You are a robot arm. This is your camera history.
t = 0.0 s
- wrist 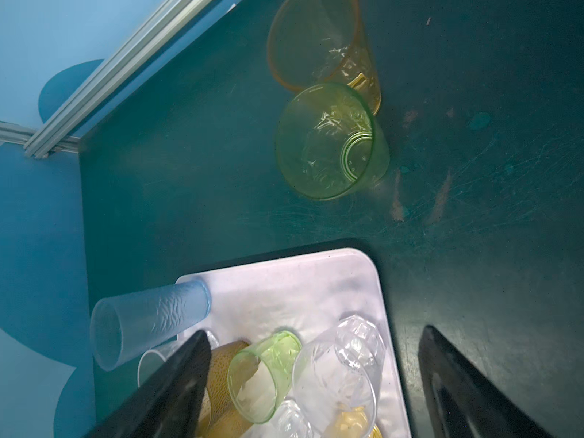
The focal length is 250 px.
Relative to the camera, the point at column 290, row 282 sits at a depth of 14.1in.
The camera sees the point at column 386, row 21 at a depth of 11.1in.
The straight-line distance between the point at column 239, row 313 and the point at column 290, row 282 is 4.4in.
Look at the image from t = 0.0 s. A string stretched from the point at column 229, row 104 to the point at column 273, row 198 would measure 7.1in.
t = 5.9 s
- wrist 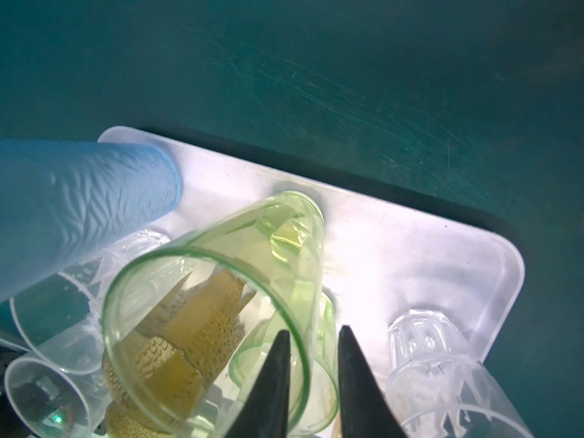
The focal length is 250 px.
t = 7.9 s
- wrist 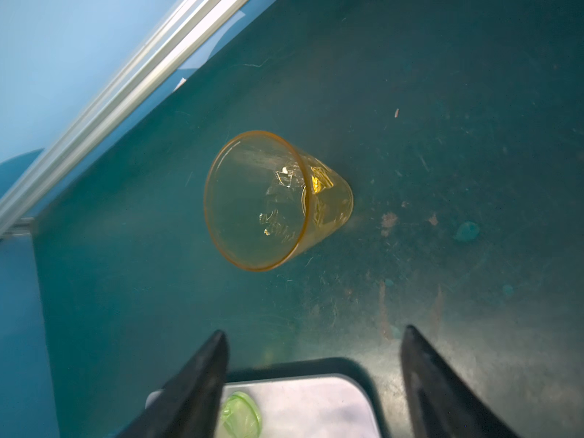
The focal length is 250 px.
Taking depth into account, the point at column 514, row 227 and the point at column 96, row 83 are 21.7in apart.
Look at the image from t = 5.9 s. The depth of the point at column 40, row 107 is 10.2in.
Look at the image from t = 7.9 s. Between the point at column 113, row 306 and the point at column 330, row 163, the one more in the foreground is the point at column 330, row 163.
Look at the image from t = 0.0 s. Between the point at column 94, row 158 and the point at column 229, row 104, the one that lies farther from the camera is the point at column 94, row 158.
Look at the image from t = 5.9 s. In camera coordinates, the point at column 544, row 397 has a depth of 8.4in.
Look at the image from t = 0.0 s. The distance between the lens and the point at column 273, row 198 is 14.8in.
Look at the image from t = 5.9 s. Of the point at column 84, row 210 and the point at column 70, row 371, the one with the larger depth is the point at column 70, row 371.
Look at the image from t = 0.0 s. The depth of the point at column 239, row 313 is 16.2in.
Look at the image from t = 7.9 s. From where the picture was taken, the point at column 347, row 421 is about 10.9in away.
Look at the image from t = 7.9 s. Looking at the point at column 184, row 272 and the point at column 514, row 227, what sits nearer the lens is the point at column 514, row 227.
